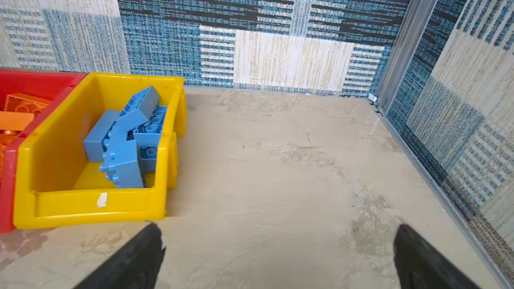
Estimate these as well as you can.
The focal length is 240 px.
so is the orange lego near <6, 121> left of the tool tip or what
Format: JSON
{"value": true}
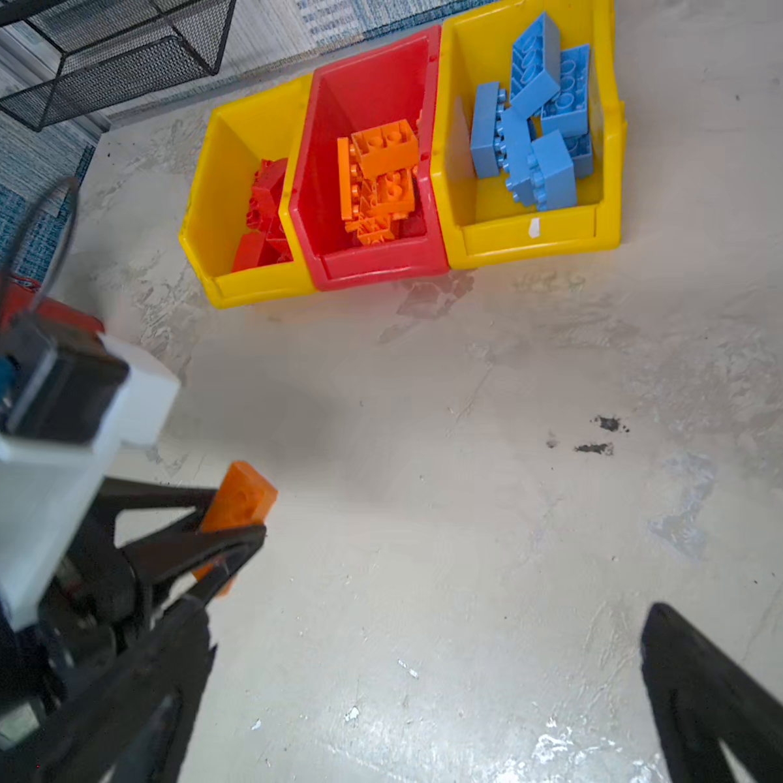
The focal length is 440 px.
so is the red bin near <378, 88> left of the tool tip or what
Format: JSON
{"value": true}
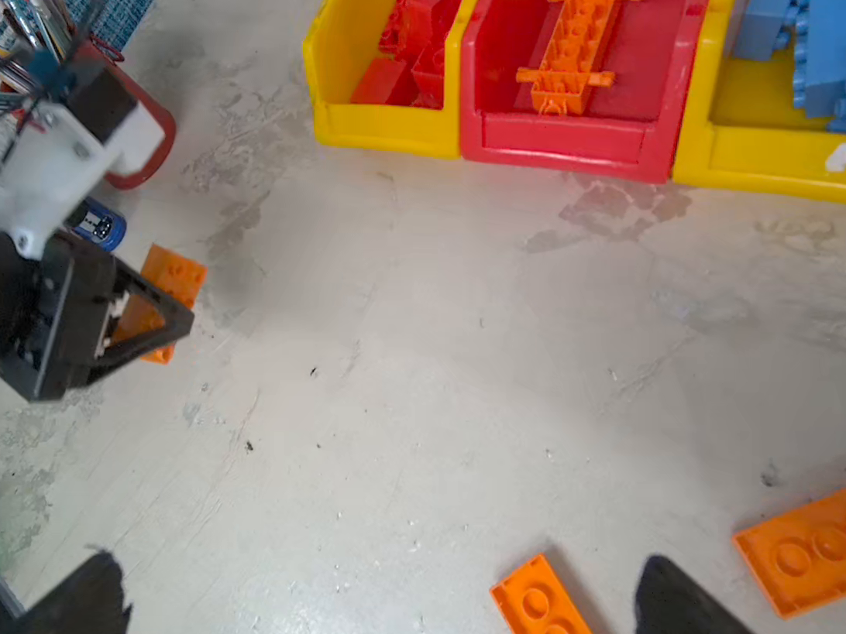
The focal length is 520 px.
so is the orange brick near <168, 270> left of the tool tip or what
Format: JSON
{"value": true}
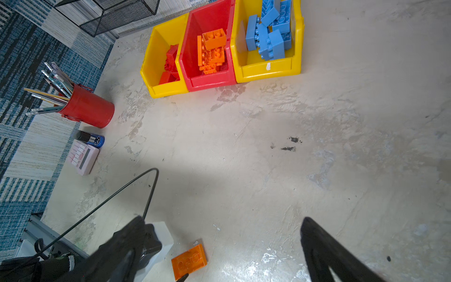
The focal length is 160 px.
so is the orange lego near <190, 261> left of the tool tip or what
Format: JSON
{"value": true}
